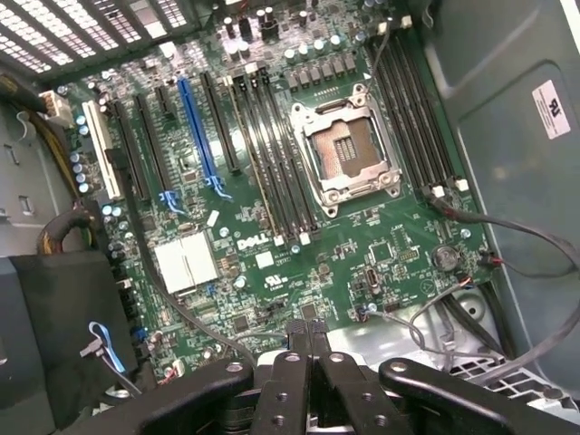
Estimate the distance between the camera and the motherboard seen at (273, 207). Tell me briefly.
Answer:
Roughly 0.306 meters from the viewpoint.
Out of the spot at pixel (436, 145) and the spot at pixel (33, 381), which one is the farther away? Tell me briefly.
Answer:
Looks like the spot at pixel (436, 145).
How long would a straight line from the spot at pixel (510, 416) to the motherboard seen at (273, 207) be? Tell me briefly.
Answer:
Best guess: 0.242 meters.
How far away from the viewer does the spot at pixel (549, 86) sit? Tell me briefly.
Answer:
Depth: 0.193 meters.
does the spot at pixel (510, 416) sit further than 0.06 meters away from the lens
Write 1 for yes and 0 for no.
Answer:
1
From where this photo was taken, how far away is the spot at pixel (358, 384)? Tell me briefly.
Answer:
I'd estimate 0.091 meters.
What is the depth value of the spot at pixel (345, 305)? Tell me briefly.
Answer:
Close to 0.303 meters.
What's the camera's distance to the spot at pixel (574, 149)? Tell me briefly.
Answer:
About 0.191 meters from the camera.
